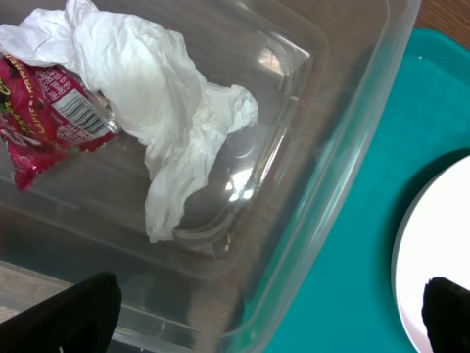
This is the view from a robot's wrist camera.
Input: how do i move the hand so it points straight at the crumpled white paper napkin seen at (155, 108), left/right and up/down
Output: 6.0 cm to the left, then 3.2 cm up.
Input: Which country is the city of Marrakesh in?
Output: Marrakesh is in Morocco.
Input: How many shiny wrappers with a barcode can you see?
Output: Just one.
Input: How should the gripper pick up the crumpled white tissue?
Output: Pinch it gently to avoid tearing.
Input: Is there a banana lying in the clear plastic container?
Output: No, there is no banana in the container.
